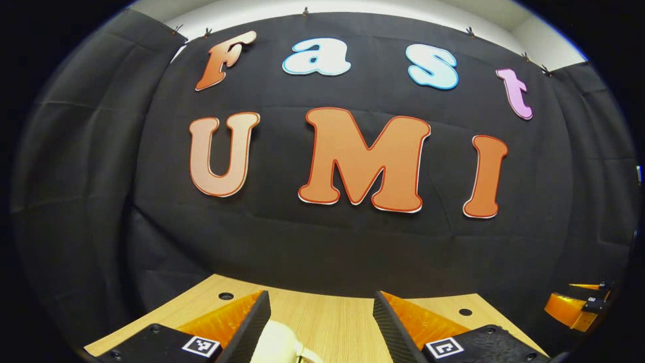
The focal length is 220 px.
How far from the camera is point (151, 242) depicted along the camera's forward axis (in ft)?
2.490

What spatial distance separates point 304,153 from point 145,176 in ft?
2.587

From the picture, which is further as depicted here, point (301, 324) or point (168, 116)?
point (168, 116)

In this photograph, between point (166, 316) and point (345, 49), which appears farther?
point (345, 49)

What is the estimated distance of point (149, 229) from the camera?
30.21 inches

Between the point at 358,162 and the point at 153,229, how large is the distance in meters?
1.000

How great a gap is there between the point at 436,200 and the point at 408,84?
450 mm

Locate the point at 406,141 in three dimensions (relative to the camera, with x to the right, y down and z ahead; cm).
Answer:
(26.1, -14.5, 61.5)

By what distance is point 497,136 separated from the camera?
21.19 inches

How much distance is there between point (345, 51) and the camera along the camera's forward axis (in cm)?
62.8

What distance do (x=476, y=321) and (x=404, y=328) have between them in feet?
2.619

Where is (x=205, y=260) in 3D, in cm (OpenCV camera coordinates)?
(-51.1, 37.4, 75.7)

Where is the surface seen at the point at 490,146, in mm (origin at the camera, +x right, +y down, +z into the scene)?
(546, -149, 527)

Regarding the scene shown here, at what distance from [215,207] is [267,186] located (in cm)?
24.9

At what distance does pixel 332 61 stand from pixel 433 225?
2.391 ft

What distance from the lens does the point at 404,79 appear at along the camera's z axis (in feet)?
1.978

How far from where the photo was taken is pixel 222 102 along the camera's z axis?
0.700m

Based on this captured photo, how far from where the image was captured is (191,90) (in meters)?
0.732

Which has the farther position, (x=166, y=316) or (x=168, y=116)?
(x=168, y=116)

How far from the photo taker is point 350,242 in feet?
2.226

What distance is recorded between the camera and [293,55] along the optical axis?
2.118 ft
